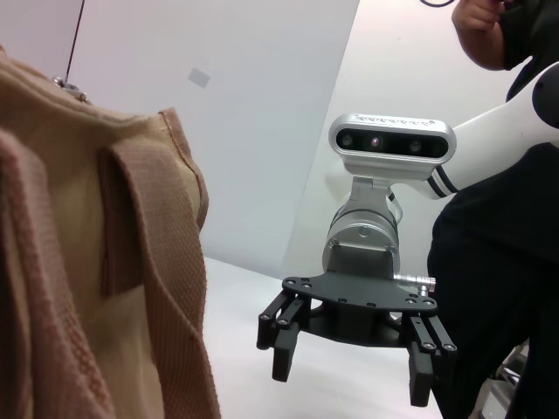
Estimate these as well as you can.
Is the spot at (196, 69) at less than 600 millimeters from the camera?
No
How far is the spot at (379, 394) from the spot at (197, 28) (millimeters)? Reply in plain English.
Straight-line distance, the spot at (379, 394) to the spot at (197, 28): 574 millimeters.
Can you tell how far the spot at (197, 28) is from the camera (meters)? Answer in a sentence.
The camera sees the spot at (197, 28) at a depth of 0.795 meters.
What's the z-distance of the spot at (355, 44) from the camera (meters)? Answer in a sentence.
Along the camera's viewing axis, the spot at (355, 44) is 1.659 meters out.
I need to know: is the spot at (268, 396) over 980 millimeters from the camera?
No
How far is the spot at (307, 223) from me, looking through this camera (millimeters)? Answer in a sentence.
Along the camera's viewing axis, the spot at (307, 223) is 1529 millimeters out.
